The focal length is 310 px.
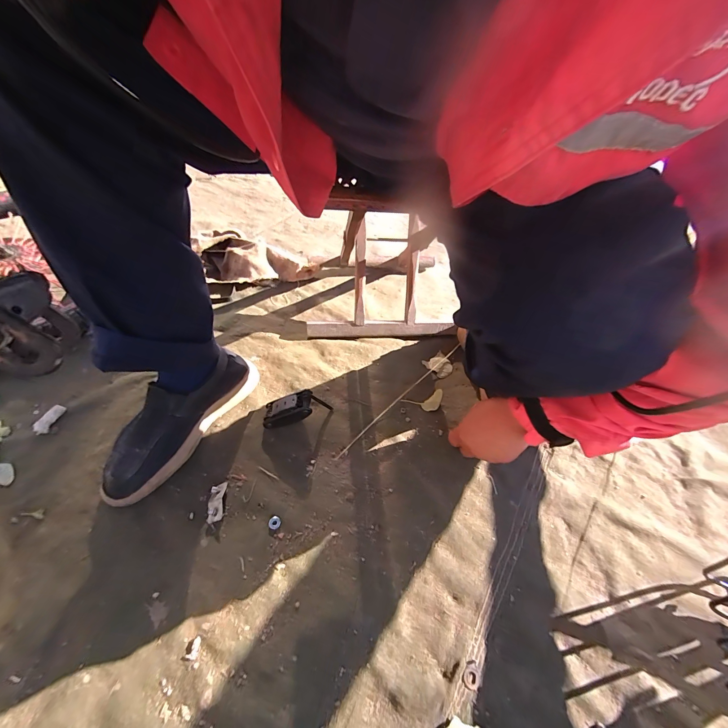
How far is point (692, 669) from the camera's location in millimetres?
353

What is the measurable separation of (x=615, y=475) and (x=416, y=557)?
35.2cm

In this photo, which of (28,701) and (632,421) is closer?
(632,421)

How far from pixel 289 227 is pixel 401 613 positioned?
0.936 meters

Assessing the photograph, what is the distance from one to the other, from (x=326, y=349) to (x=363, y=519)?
1.049 feet

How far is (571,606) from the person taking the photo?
385 millimetres

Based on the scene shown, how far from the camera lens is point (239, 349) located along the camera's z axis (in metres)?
0.617

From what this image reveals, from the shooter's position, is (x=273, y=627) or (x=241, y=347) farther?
(x=241, y=347)

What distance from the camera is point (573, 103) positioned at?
0.373ft

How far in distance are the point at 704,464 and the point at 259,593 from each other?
70.8 cm

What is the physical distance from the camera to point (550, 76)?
0.111m

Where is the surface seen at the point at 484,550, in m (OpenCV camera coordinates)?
(0.162, 0.250, 0.420)

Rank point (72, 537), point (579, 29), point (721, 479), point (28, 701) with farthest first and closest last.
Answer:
1. point (721, 479)
2. point (72, 537)
3. point (28, 701)
4. point (579, 29)

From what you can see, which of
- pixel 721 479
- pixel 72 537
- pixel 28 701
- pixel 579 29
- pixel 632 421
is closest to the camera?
pixel 579 29

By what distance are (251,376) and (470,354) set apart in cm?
37.5

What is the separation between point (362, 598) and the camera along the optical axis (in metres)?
0.380

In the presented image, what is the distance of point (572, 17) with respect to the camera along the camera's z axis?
10.1 centimetres

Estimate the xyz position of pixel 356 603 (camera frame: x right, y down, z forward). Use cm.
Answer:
(-0.9, 28.8, 37.7)

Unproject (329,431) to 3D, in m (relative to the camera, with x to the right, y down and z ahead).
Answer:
(-0.057, 0.112, 0.518)

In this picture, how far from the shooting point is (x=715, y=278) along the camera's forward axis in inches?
6.94

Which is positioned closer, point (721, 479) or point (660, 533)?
point (660, 533)

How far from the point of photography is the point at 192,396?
1.496 ft

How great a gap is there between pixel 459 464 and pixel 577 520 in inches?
6.97
